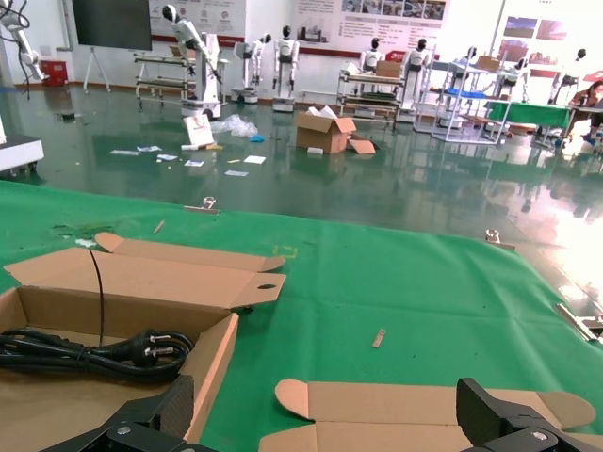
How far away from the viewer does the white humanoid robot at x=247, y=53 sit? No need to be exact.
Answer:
587 centimeters
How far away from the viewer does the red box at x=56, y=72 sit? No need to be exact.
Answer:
594 centimeters
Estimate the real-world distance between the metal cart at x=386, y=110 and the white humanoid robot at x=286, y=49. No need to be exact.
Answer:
182 centimeters
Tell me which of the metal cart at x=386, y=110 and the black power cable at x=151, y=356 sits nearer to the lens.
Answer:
The black power cable
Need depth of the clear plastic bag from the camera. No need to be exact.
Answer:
490 centimeters
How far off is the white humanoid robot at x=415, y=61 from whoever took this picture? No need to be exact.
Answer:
541 centimeters
